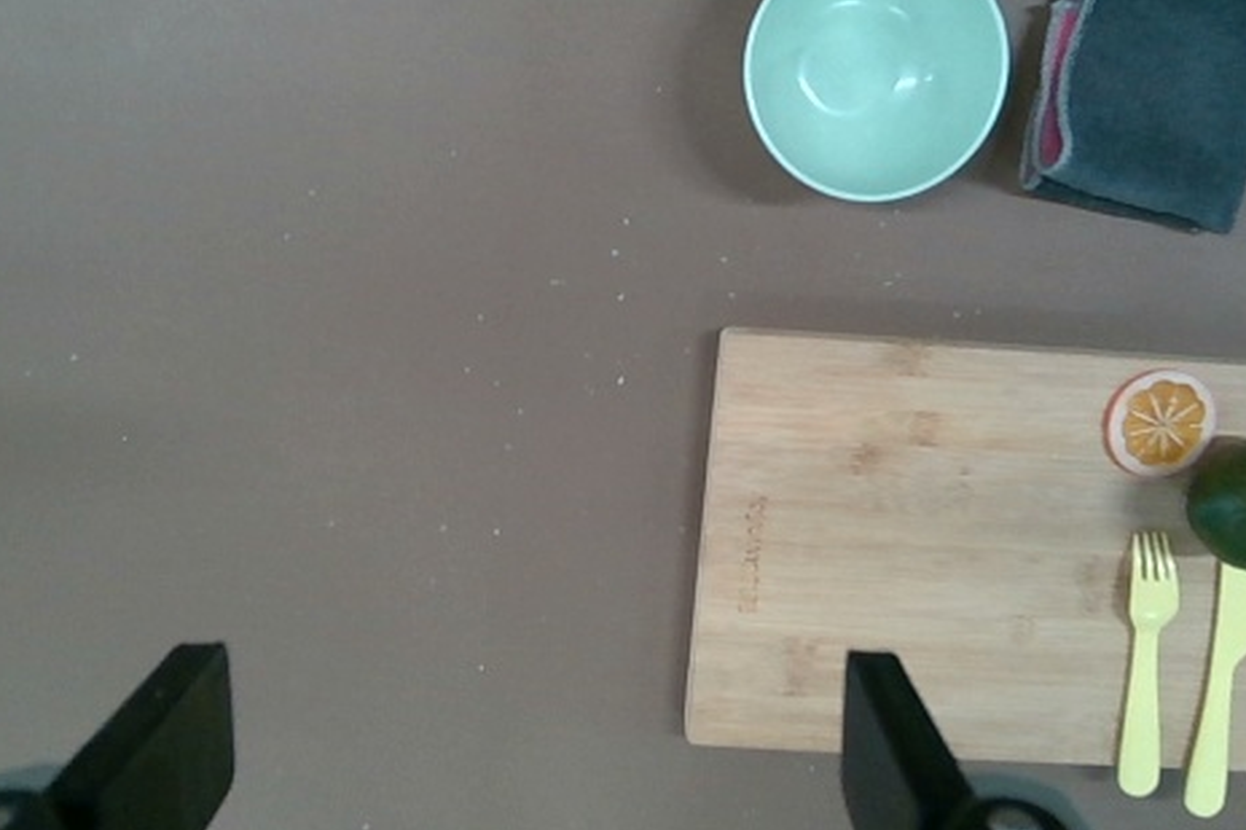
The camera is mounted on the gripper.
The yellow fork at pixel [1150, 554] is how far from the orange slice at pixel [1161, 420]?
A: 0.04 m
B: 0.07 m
B
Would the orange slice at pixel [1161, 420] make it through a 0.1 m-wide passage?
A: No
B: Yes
B
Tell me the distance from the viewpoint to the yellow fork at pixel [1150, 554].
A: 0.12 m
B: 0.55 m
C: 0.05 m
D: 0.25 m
B
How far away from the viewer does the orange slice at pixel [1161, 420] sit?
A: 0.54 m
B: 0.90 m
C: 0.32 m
A
